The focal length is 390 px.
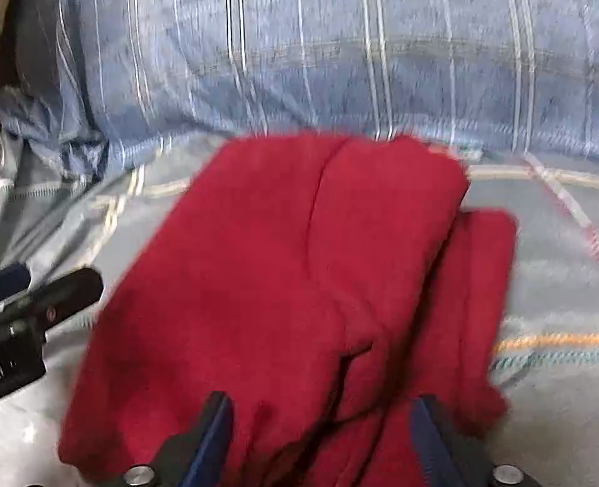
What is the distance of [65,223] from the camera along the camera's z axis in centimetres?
36.9

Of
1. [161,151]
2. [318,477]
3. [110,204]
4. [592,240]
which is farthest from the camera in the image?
[161,151]

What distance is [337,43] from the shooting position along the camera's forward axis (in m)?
0.359

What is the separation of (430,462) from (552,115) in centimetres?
36.6

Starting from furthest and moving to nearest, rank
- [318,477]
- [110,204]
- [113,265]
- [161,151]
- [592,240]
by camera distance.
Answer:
[161,151], [110,204], [113,265], [592,240], [318,477]

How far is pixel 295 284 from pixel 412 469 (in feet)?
0.272

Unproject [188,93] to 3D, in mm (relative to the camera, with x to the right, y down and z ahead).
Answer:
(-130, -180, 424)

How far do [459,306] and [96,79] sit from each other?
20.95 inches

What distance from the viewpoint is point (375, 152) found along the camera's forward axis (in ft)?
0.686

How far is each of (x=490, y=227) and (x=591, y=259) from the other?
0.236 feet

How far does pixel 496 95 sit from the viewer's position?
32.7cm

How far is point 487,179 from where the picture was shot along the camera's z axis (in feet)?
0.925

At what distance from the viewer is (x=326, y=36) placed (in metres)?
0.360

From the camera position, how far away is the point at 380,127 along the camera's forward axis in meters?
0.393

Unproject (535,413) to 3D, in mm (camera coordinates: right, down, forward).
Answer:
(99, 69, 130)

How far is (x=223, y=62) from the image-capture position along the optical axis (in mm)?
398

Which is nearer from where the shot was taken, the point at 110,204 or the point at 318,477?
the point at 318,477

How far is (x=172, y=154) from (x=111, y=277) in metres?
0.205

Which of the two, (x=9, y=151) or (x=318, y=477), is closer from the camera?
(x=318, y=477)

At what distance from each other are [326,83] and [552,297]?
0.303 m

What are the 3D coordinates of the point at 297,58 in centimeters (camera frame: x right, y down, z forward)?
(-0.4, -19.5, 37.6)

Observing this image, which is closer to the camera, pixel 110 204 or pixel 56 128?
pixel 110 204

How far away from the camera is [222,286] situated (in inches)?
6.18
